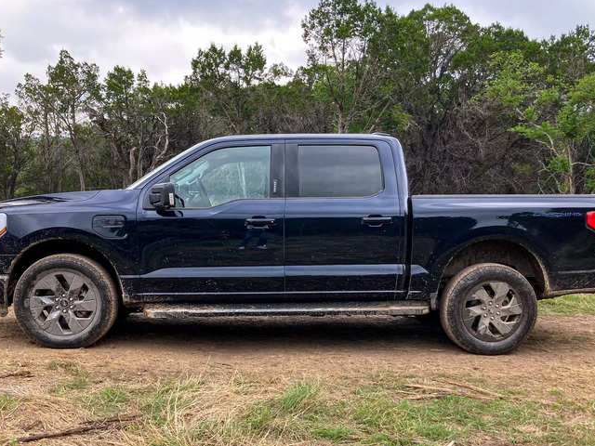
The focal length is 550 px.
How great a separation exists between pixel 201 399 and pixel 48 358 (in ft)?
5.78

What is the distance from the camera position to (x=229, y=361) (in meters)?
4.63

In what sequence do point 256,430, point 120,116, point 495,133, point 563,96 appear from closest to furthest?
point 256,430 → point 563,96 → point 495,133 → point 120,116

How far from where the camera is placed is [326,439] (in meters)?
2.99

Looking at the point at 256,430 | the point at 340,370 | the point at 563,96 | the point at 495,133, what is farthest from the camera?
the point at 495,133

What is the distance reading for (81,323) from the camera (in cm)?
489

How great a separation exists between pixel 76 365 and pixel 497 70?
1117 inches

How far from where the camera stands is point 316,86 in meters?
35.7

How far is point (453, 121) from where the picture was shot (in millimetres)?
30862

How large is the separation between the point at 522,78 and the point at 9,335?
79.3 feet

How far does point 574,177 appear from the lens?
24.3 metres

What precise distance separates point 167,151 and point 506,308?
32594mm

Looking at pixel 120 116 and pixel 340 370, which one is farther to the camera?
pixel 120 116

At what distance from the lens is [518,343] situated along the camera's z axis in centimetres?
491

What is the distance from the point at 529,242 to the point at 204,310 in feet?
9.70

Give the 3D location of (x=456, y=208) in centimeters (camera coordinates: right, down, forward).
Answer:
(142, -13, 490)

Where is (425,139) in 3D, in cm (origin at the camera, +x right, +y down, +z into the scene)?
(730, -475, 3141)

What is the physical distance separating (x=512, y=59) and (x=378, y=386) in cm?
2426

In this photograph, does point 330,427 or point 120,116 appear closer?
point 330,427

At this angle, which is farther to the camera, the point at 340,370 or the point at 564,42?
the point at 564,42

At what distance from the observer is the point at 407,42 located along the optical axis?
108 ft

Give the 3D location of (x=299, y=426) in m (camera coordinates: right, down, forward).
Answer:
(0.01, 1.14, 3.08)

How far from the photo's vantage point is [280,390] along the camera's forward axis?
374cm
